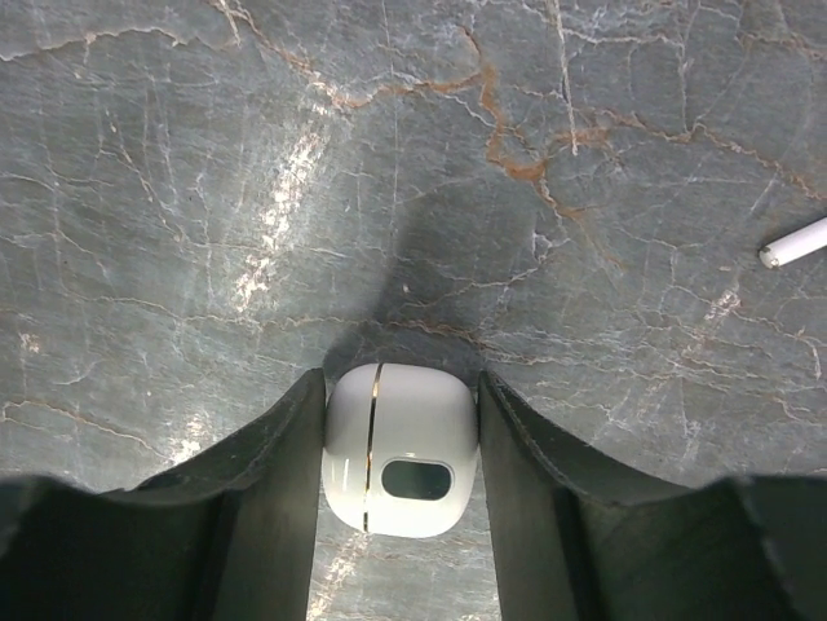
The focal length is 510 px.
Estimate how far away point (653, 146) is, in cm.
12.6
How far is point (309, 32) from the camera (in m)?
0.123
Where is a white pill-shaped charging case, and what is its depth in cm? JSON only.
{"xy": [401, 434], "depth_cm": 13.6}
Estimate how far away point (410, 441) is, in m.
0.136
